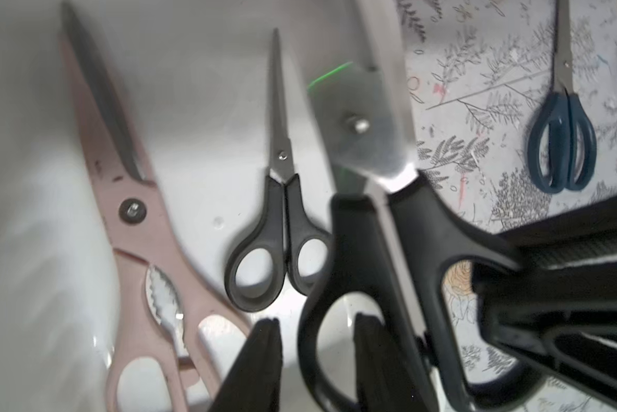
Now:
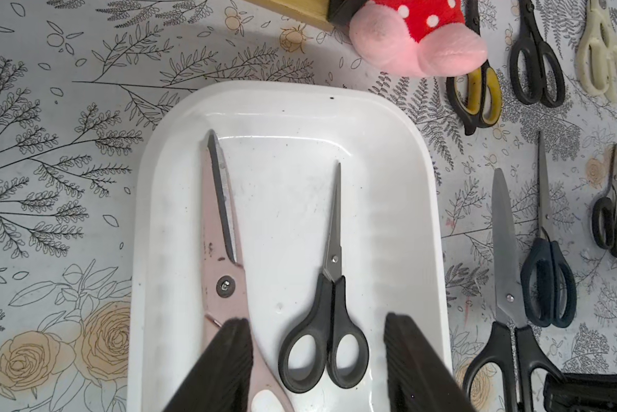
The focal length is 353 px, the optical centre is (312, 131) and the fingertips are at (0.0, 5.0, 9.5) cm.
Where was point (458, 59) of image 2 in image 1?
out of view
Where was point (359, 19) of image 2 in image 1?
out of view
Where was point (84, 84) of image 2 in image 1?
out of view
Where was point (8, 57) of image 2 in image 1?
out of view
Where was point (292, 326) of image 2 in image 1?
[237, 241]
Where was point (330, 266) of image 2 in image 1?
[277, 166]
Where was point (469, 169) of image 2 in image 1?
[463, 15]
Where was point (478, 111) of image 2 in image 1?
out of view
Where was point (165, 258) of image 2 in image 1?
[38, 187]
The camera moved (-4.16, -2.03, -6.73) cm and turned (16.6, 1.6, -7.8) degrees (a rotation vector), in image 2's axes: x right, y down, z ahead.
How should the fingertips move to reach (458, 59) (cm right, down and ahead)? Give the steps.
In image 1: out of view, so can't triangulate
Depth ≈ 23.4 cm
Right of the camera ≈ 9.6 cm
Down from the camera ≈ -4.5 cm
From the fingertips = (right, down, depth) − fingertips = (9.6, -4.5, 23.4) − (0.0, 5.0, 9.5) = (9.6, -9.5, 13.9) cm
Between the fingers? no
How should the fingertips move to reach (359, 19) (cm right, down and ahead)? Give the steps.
In image 1: out of view, so can't triangulate
Depth ≈ 24.1 cm
Right of the camera ≈ 3.2 cm
Down from the camera ≈ -7.2 cm
From the fingertips = (right, down, depth) − fingertips = (3.2, -7.2, 24.1) − (0.0, 5.0, 9.5) = (3.2, -12.2, 14.6) cm
Between the fingers? no
